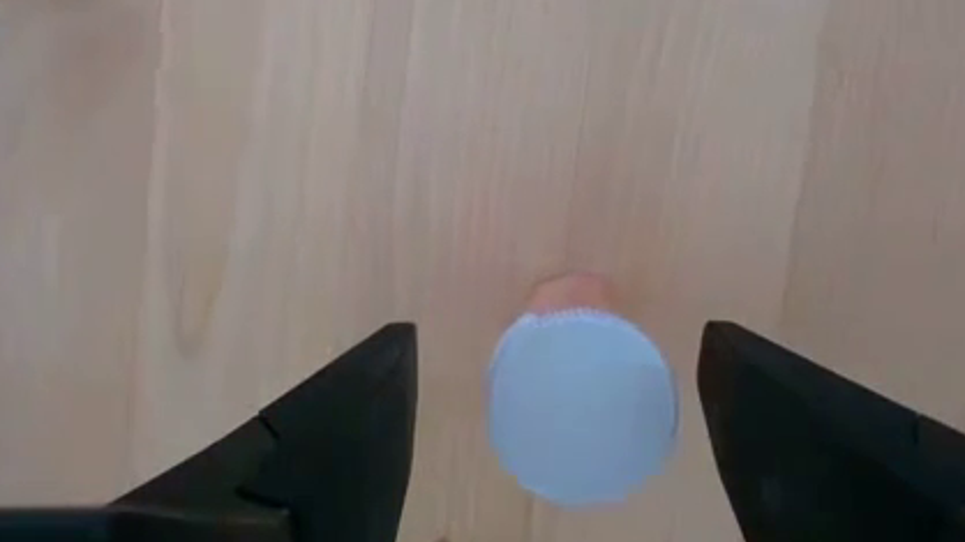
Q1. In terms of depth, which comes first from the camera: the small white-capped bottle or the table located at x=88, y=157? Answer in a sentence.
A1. For the small white-capped bottle versus the table, closer to the camera is the small white-capped bottle.

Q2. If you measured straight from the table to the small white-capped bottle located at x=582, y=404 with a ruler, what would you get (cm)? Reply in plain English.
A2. Straight-line distance, the table to the small white-capped bottle: 13.0 cm.

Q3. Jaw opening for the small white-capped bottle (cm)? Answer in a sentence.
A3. The span of the small white-capped bottle from edge to edge is 2.6 cm.

